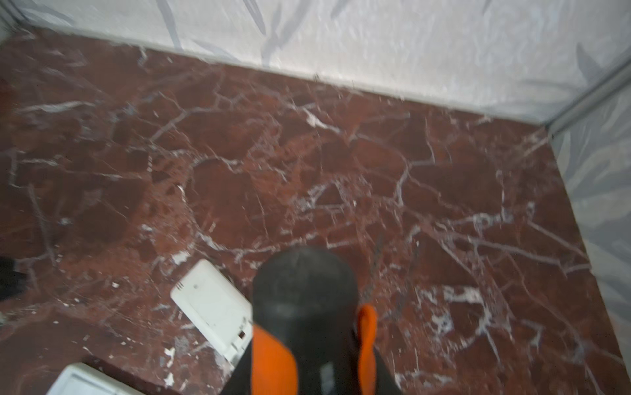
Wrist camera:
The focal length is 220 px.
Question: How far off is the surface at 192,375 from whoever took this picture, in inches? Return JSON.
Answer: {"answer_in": 9.5}

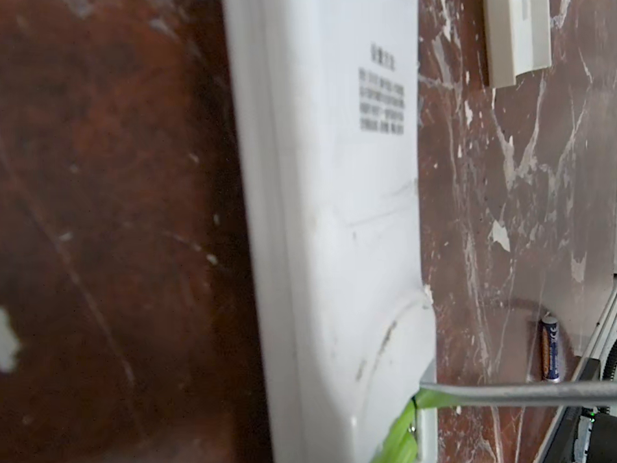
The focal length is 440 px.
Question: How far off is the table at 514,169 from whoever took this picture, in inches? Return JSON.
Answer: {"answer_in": 8.1}

